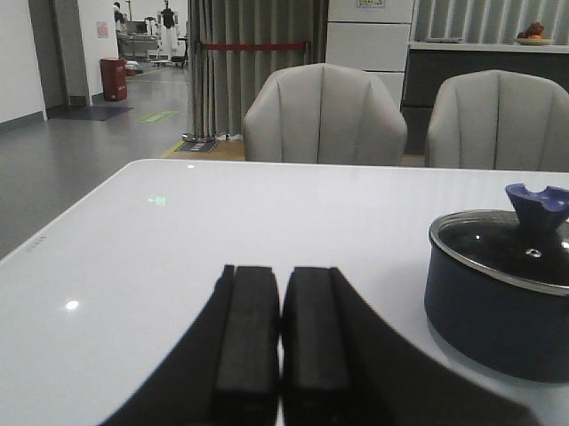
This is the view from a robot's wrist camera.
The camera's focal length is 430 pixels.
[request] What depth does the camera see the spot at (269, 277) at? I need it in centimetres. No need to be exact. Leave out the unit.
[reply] 10
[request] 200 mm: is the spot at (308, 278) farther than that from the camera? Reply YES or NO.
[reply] NO
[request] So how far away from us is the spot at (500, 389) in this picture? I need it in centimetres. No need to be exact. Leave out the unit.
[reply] 35
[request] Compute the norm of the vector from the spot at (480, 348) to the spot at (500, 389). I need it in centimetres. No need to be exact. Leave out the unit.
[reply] 3
